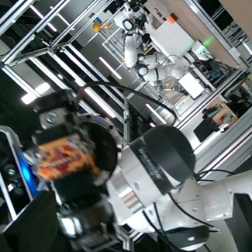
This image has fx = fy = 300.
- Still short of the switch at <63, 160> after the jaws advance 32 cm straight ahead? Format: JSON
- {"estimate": false}
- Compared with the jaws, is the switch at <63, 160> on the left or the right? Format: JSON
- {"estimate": "left"}
